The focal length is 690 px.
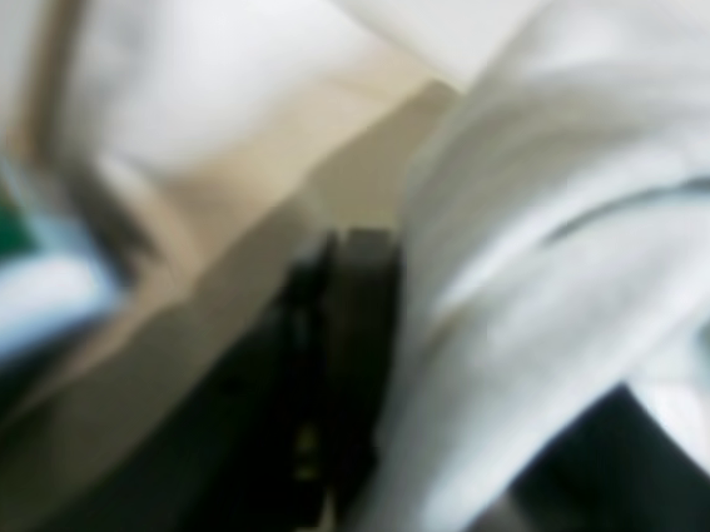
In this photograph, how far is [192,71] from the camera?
0.619 feet

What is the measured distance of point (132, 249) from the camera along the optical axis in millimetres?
164

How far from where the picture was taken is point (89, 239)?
0.542 feet

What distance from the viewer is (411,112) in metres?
0.224

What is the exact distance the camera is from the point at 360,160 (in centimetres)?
21.0

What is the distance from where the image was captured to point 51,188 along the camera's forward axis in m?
0.166

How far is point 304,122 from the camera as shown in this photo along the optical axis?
204mm

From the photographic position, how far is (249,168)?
19.2cm

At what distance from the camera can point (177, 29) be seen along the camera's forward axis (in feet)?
0.620
